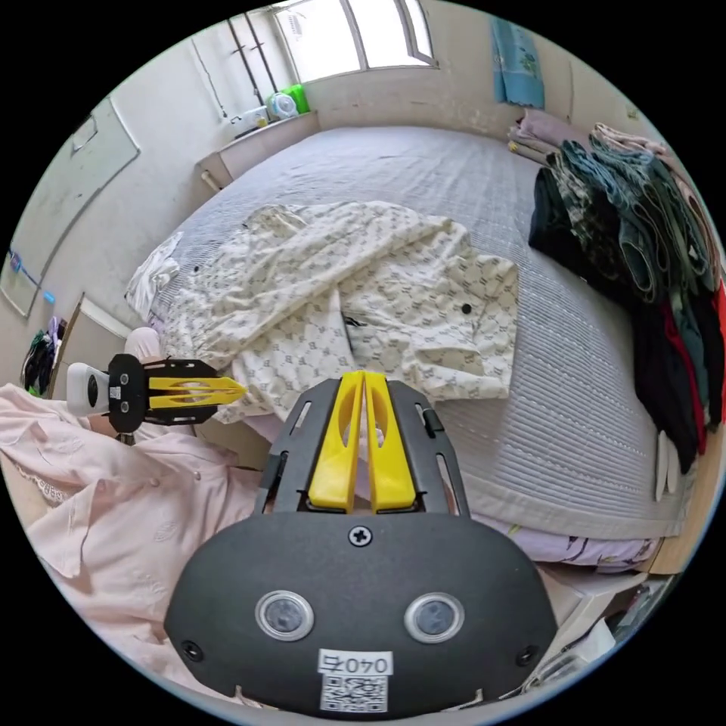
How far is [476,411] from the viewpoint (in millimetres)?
240

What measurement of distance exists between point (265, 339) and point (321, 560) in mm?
297

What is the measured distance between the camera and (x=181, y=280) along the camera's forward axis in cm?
46.8

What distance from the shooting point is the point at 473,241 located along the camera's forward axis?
0.343 metres

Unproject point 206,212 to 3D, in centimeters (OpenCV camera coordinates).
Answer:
(-77.1, -78.1, 69.0)

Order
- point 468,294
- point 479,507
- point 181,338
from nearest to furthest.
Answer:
point 479,507, point 468,294, point 181,338

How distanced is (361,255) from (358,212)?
14.0cm

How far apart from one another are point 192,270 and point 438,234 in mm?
674

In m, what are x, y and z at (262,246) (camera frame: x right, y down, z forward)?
(-0.219, -0.270, 0.379)

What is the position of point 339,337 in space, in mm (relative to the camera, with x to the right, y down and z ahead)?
(-30, -43, 259)

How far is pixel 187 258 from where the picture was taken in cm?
52.5

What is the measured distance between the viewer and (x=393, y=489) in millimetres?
61

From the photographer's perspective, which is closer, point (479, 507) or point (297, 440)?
point (297, 440)

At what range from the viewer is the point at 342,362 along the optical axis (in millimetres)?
247

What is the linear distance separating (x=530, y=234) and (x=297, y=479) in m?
0.576

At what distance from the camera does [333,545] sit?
4.1cm

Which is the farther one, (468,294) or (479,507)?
(468,294)

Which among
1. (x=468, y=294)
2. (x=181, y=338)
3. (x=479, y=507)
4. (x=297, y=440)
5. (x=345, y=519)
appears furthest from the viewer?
(x=181, y=338)

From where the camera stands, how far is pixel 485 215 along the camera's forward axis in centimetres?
37.5

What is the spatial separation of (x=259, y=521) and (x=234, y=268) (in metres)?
0.544

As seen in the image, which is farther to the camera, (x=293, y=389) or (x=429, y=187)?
(x=429, y=187)

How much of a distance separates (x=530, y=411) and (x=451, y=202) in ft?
1.682

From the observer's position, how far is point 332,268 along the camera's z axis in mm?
301
